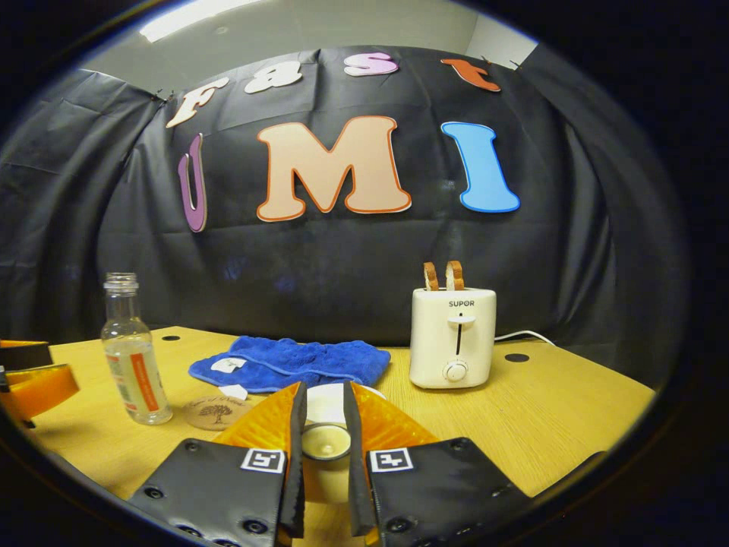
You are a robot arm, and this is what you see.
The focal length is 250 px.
Looking at the lid at (x=325, y=441) and the spot at (x=234, y=105), the camera sits closer to the lid at (x=325, y=441).
Between the spot at (x=141, y=296) and the spot at (x=512, y=268), the one lying at greater depth is the spot at (x=141, y=296).
The extra depth of the spot at (x=492, y=213) over the spot at (x=250, y=430) is 17.6 inches.
From the lid at (x=325, y=441) to the spot at (x=482, y=122) it is 32.4 inches.
Relative to the camera, the spot at (x=482, y=122) sits at a depth of 20.4 inches.
Relative to the camera, the spot at (x=523, y=190) sits at a depth of 19.8 inches.
